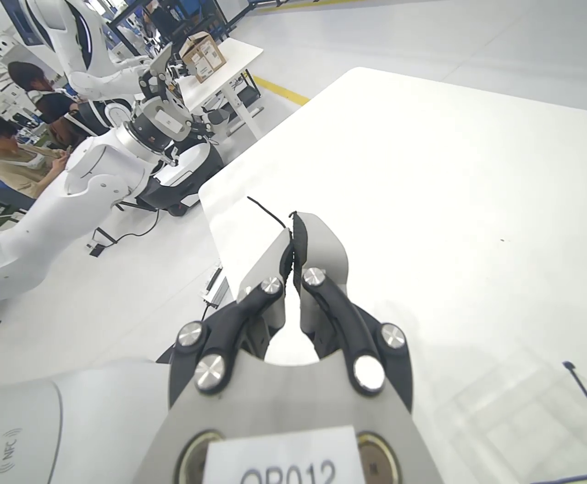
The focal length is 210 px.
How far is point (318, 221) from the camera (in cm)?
11.5
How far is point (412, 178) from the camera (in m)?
0.344
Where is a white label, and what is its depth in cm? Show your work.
Position in the image: (324, 456)
Edges: (207, 454), (358, 454)
Span in the image = 358 - 207 = 151 px
Real span ≈ 3.3 cm
Distance = focal length · real span / span in the image = 210 · 3.3 / 151 = 4.6 cm
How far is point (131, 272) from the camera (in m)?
1.831
